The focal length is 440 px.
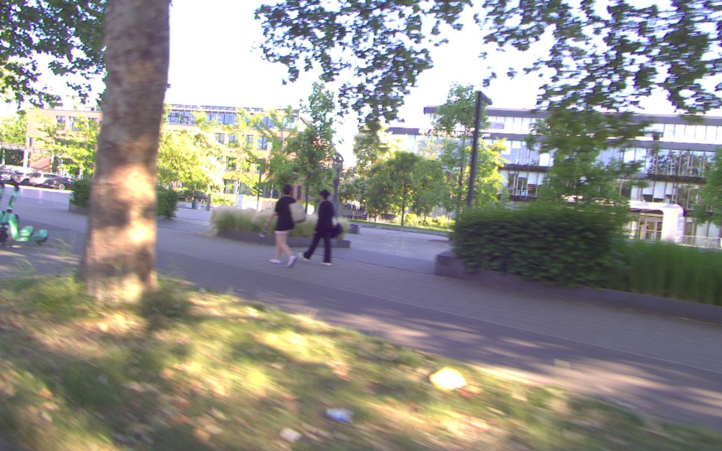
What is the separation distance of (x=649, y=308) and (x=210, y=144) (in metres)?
43.4

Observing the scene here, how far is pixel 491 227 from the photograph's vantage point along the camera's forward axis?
8875mm

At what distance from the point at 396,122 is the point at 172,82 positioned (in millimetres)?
6557

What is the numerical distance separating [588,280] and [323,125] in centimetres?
1444

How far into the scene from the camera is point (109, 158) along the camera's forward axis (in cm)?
433

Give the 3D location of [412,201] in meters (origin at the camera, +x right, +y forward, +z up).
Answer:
(3.72, 31.36, 1.63)

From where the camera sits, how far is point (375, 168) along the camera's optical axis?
108 ft

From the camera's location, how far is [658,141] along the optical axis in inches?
297

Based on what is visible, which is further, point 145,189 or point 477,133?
point 477,133

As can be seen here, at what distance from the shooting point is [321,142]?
65.5 feet

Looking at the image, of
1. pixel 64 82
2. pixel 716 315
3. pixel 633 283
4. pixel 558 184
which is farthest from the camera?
pixel 558 184

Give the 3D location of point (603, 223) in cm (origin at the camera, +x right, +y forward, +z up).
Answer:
(427, 752, 3)

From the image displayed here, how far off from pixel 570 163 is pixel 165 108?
1594cm

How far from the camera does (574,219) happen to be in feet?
26.8

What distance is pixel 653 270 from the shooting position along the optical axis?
7.56m

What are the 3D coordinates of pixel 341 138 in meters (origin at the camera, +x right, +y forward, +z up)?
(-0.90, 20.66, 3.92)

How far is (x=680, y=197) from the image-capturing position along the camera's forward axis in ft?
175

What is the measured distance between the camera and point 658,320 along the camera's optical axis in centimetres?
677

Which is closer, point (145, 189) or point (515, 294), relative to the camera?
point (145, 189)

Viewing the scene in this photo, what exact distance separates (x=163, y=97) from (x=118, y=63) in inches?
18.3

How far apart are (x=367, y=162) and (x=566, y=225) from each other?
31.8 metres

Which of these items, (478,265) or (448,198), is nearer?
(478,265)

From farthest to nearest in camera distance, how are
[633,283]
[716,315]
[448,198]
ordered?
[448,198], [633,283], [716,315]
